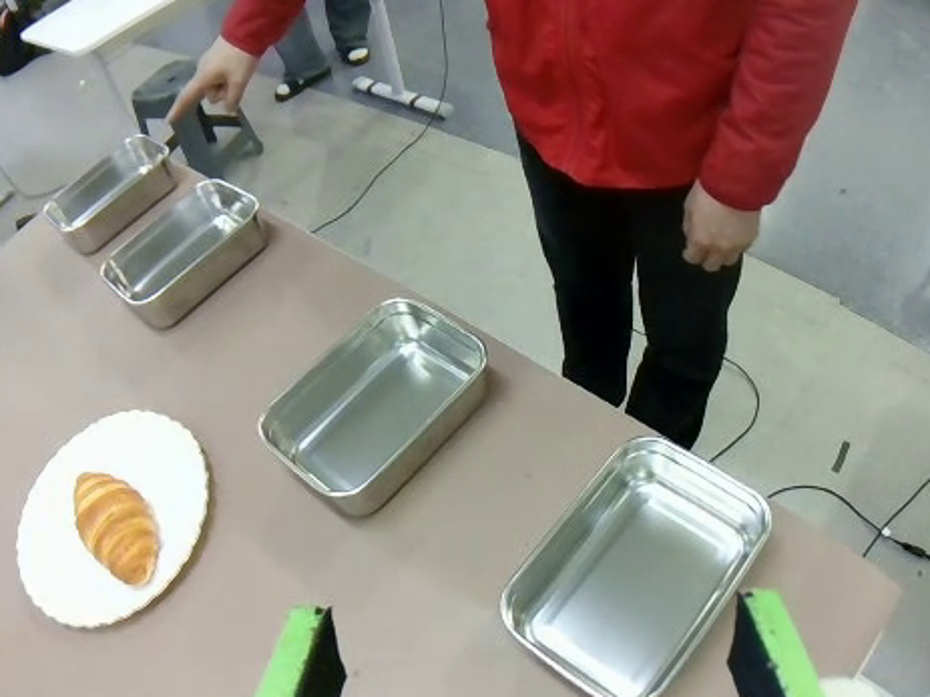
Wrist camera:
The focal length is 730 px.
Please tell me the depth of the bread at <115, 517> as seen from the camera. 565 mm
How long is the container at <372, 410> physically? 190 mm
At what distance from the camera does the container at <372, 410> appear? 649 mm
